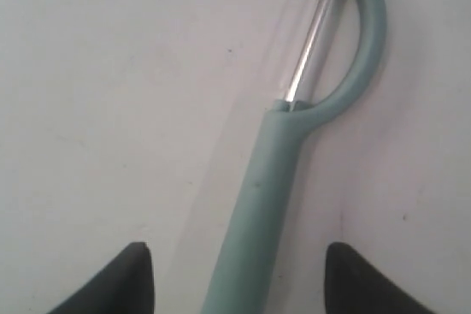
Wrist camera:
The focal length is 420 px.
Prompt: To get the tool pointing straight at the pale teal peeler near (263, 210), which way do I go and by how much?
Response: Right 11 millimeters, then up 2 millimeters

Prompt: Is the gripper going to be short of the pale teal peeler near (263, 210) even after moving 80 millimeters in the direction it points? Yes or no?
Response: No

